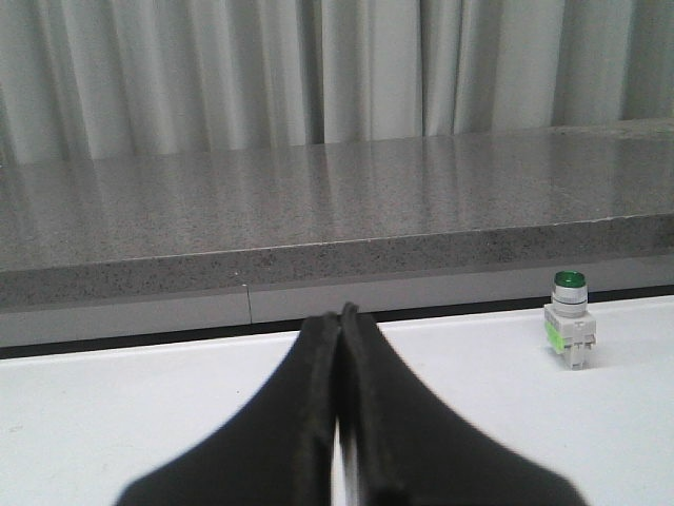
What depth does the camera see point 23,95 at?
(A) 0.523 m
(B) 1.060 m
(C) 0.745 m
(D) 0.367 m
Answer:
B
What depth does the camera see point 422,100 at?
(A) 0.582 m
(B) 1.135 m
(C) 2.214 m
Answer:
B
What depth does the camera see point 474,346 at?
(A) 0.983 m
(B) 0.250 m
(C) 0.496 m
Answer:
C
